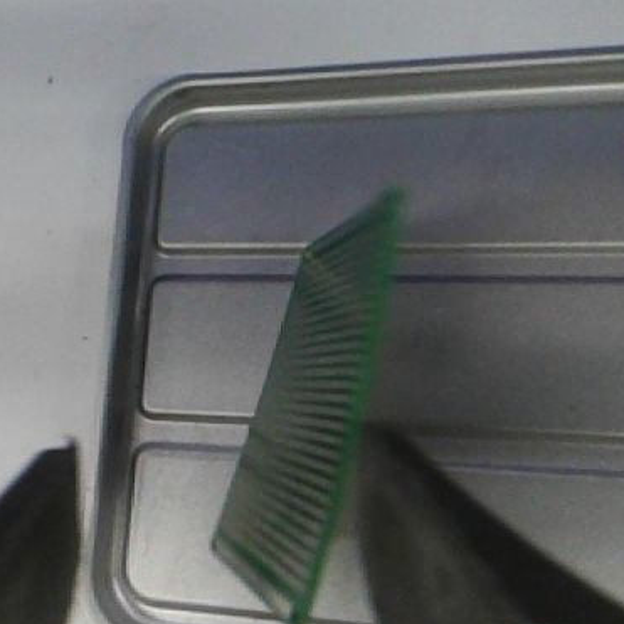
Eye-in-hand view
Determine the axial distance between the fingertips and the grey metal tray seen at (x=569, y=310).
About 3.3 inches.
to reach the grey metal tray seen at (x=569, y=310) do the jaws go right? Reply YES or NO.
YES
